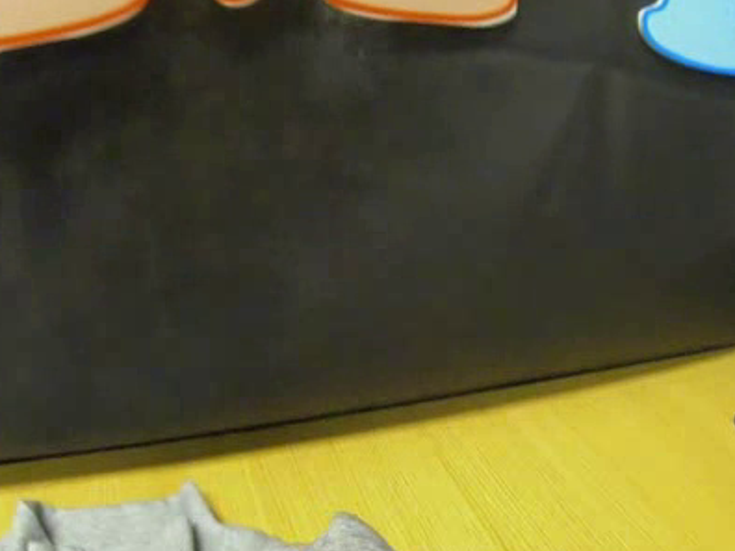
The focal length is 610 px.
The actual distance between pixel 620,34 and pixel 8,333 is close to 0.460 m.
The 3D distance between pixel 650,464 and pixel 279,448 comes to 0.289 m.
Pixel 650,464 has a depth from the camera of 0.403 m.
